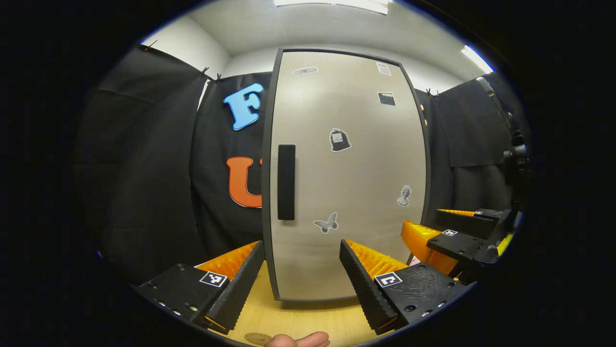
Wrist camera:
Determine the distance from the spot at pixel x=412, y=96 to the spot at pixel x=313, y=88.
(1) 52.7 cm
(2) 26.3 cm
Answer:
(2) 26.3 cm
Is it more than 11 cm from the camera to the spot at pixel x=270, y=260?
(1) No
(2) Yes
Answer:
(2) Yes
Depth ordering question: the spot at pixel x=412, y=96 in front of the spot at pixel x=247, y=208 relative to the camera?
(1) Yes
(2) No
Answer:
(1) Yes
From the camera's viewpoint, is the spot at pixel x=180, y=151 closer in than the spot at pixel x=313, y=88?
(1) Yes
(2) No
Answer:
(2) No
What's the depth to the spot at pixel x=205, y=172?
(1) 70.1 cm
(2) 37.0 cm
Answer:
(1) 70.1 cm
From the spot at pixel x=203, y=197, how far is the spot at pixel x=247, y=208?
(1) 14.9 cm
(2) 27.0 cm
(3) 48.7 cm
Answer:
(2) 27.0 cm
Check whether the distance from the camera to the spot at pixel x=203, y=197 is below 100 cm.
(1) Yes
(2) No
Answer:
(1) Yes
